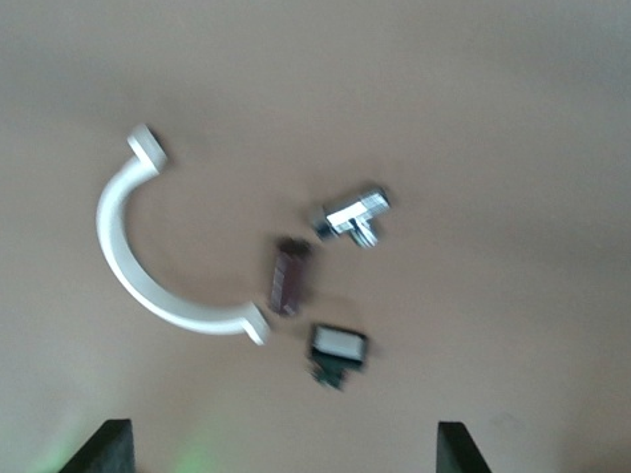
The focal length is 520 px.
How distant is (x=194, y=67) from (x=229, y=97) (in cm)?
3.1

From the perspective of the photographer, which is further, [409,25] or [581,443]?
[581,443]

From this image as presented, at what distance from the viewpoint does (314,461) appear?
1.814ft

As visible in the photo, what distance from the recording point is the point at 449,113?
356mm

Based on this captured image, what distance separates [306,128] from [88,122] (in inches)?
6.64

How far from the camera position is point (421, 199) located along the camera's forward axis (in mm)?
390

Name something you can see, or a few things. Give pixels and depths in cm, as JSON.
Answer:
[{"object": "brown block", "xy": [290, 274], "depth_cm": 41.2}, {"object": "white curved bracket", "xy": [130, 269], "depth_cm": 44.5}]

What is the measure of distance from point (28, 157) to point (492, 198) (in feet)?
1.204

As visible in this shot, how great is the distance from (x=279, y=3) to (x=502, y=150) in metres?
0.181

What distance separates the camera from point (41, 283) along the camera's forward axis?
18.96 inches

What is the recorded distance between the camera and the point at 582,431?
0.481 m

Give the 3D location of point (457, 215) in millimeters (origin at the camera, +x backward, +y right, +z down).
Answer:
(-392, 108, -15)

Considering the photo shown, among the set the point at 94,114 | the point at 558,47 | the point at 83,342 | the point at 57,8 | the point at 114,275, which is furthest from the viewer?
the point at 83,342

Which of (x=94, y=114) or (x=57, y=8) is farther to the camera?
(x=94, y=114)

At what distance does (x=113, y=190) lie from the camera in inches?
15.83

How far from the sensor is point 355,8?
1.092ft

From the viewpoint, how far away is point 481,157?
1.206 ft

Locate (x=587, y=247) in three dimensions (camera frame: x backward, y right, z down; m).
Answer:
(-0.389, 0.207, 0.009)
